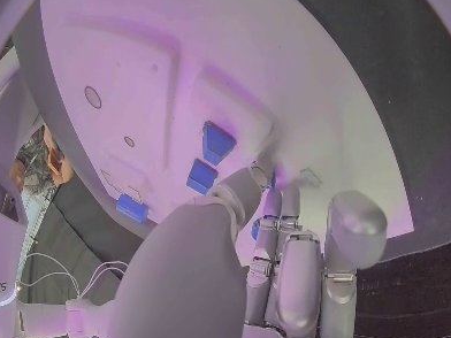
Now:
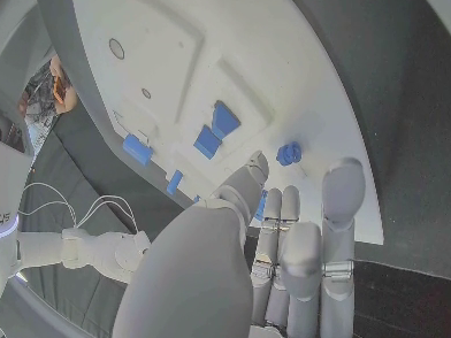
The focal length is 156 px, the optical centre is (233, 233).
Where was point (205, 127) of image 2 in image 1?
[196, 160]
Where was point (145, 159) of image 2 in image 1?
[141, 217]
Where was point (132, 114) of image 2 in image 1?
[120, 170]
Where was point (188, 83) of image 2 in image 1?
[170, 114]
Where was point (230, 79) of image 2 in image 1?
[216, 90]
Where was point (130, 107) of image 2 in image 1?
[117, 163]
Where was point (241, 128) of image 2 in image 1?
[237, 147]
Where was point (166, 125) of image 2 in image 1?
[155, 175]
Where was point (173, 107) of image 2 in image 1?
[158, 149]
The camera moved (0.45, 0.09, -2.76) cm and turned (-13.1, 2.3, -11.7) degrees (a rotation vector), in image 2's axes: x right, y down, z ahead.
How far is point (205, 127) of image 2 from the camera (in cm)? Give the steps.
In image 1: (196, 160)
Lens distortion: too large to triangulate
Depth ~ 13.6 cm
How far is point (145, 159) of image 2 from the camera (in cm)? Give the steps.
In image 1: (141, 217)
Lens distortion: too large to triangulate
Depth ~ 27.9 cm
